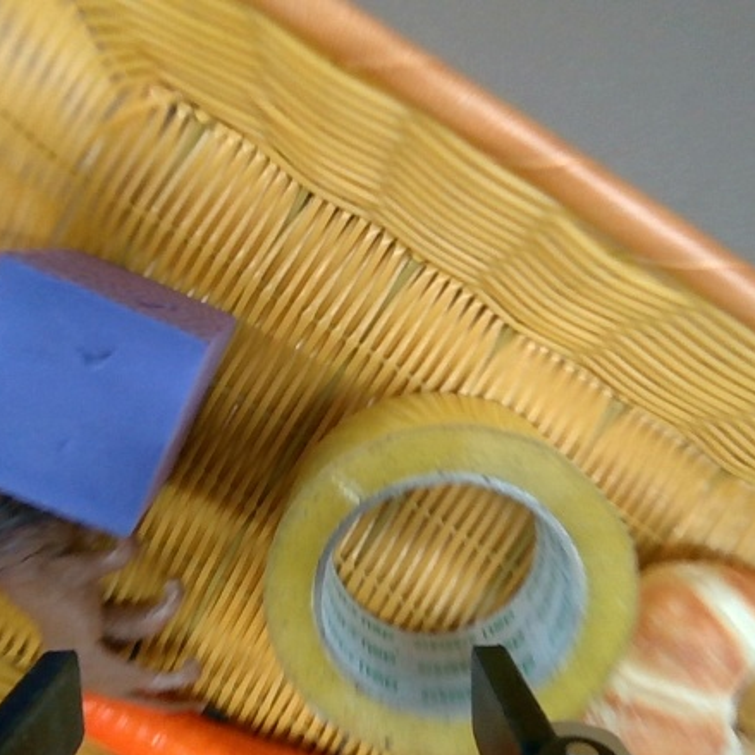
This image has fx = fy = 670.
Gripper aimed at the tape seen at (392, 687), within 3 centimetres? no
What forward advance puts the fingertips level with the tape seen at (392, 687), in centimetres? 5.4 centimetres in the pointing direction.
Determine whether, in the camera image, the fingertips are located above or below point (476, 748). The fingertips appear above point (476, 748) in the camera image.
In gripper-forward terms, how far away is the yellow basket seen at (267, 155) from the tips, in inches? That'd be 2.7 inches.
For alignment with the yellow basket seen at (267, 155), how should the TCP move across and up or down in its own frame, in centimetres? Move 0.6 centimetres to the left and 13.8 centimetres up.
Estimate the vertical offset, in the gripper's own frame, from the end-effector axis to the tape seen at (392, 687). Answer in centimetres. The TCP, moving up or down in the gripper's frame to center on the tape seen at (392, 687), needs to go 3.7 centimetres down.
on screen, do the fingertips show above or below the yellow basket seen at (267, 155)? The fingertips appear below the yellow basket seen at (267, 155) in the image.
